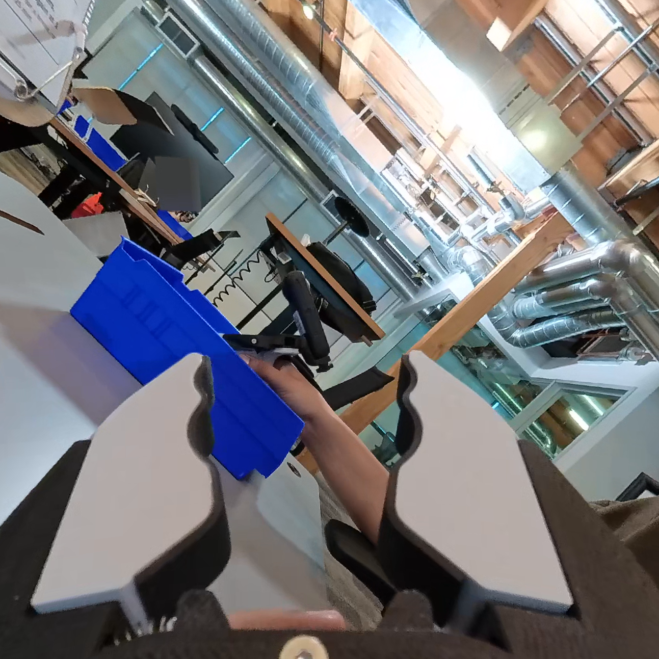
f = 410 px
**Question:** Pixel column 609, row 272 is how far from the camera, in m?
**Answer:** 2.569 metres

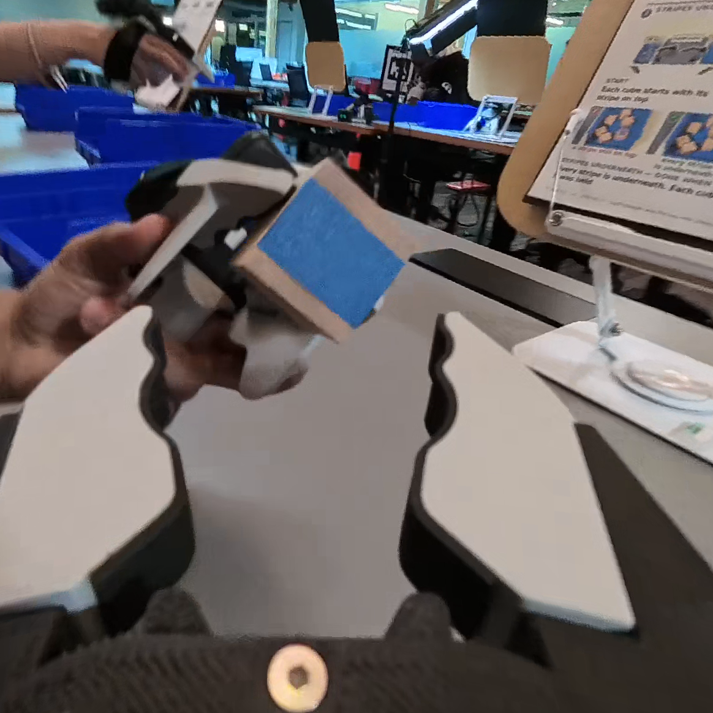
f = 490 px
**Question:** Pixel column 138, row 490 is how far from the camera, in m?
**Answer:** 0.072 metres

